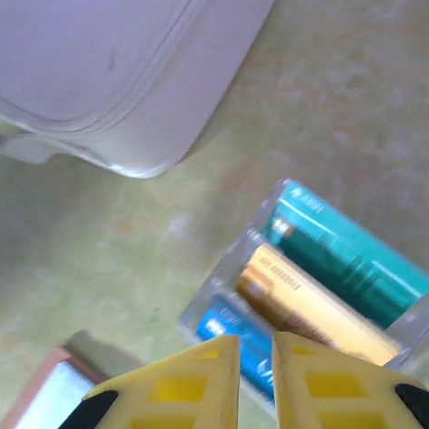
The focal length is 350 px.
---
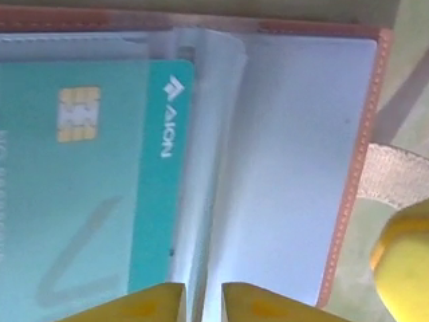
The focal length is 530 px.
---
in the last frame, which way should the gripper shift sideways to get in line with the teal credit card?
left

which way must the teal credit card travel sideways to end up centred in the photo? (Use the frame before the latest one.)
left

